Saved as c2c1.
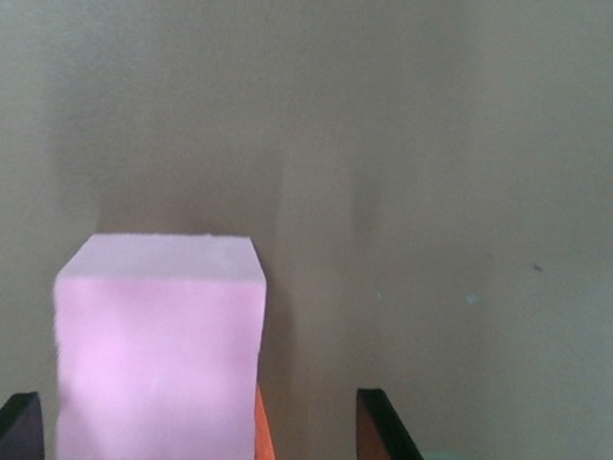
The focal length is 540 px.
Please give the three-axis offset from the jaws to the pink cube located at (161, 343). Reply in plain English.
The pink cube located at (161, 343) is 1.0 cm left, 2.3 cm up and 1.3 cm back.
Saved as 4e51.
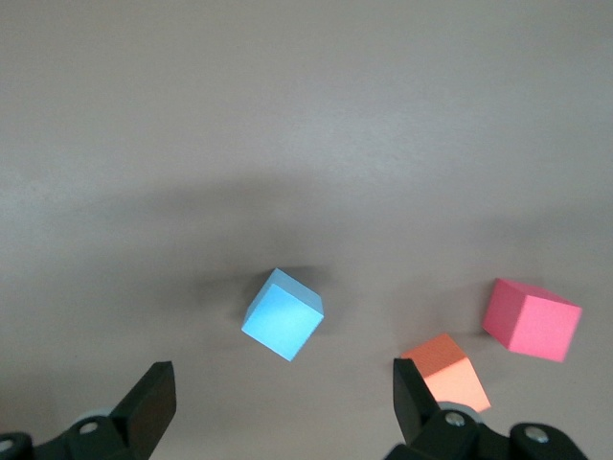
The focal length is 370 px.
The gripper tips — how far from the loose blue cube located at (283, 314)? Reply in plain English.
Around 20.0 cm, I'd say.
